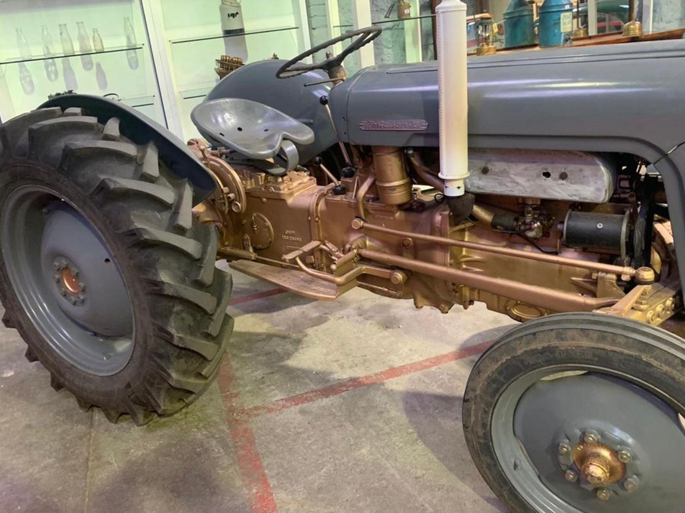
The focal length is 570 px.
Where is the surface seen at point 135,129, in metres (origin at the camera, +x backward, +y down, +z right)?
(-1.84, -0.41, -0.67)

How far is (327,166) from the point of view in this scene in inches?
106

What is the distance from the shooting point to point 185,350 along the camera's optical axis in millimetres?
1719

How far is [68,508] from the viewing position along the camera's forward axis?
164 cm

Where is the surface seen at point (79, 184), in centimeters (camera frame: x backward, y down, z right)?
(-166, -21, -77)

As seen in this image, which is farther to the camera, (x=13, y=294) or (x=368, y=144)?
(x=13, y=294)

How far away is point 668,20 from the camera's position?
11.5ft

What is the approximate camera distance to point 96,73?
447 centimetres

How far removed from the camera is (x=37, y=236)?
211cm

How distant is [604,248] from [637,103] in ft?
1.24

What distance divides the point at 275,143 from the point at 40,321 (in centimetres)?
110

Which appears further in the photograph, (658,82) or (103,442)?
(103,442)

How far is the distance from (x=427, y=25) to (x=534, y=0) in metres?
1.01

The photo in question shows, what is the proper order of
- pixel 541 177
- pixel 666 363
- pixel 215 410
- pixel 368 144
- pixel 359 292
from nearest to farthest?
pixel 666 363
pixel 541 177
pixel 368 144
pixel 215 410
pixel 359 292

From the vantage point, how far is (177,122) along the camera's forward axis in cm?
454

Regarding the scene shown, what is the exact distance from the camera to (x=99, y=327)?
204 cm

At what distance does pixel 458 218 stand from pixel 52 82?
13.0 ft

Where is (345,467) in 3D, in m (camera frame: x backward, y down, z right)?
(-1.72, 0.64, 0.01)

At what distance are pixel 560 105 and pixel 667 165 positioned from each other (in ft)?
0.87

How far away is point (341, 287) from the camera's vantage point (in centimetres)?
193

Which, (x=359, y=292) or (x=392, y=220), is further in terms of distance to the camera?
(x=359, y=292)

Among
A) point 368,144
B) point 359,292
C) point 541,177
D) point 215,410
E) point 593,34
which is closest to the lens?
point 541,177

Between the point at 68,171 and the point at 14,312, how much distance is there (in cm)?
77
